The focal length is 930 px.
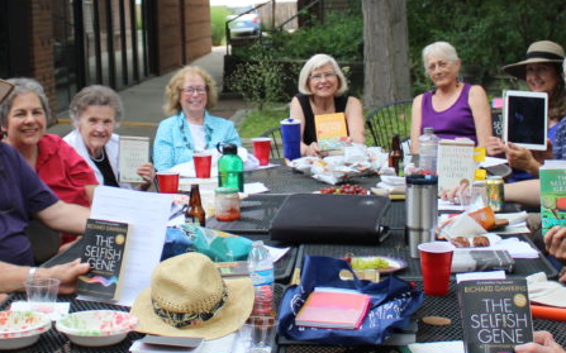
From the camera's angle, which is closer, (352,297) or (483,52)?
(352,297)

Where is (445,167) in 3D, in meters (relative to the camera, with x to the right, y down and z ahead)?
(0.65, -0.04, 3.77)

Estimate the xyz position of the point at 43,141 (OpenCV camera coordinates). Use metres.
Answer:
(-1.09, -0.16, 4.18)

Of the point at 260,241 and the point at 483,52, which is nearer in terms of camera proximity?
the point at 260,241

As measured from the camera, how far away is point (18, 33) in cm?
963

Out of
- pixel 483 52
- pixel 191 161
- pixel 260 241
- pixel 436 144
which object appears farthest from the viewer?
pixel 483 52

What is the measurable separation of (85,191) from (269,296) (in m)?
2.04

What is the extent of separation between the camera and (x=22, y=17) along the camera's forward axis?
9.63 meters

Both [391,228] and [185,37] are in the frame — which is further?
[185,37]

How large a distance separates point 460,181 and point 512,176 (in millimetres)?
1500

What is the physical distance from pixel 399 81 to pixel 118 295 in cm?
574

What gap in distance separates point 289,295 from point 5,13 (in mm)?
7886

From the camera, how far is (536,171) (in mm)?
4815

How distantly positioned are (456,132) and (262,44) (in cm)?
862

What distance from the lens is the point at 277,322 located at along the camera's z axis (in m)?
2.46

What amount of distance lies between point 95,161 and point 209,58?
1962 cm

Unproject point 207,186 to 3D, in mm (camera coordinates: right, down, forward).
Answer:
(-354, 44, 4318)

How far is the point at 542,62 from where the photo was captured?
5.28m

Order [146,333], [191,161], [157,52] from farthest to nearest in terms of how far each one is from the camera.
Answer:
[157,52] → [191,161] → [146,333]

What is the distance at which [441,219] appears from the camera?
3.42m

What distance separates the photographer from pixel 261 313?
2.44m

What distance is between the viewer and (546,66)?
5316mm

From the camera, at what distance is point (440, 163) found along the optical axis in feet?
12.4
